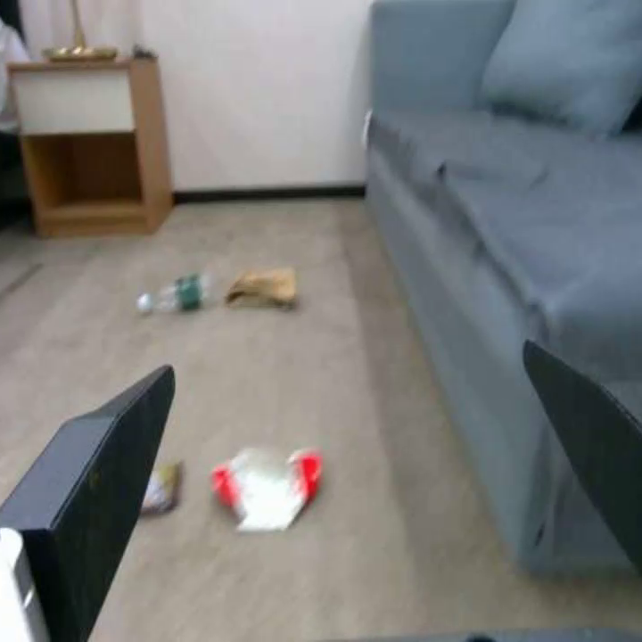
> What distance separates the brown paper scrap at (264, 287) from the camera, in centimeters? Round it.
The depth is 111 cm.
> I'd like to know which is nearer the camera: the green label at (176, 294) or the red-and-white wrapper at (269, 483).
Should be the red-and-white wrapper.
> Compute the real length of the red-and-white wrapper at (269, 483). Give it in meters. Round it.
around 0.15 m
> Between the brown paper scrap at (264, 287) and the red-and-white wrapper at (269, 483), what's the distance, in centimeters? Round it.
Just about 55 cm.
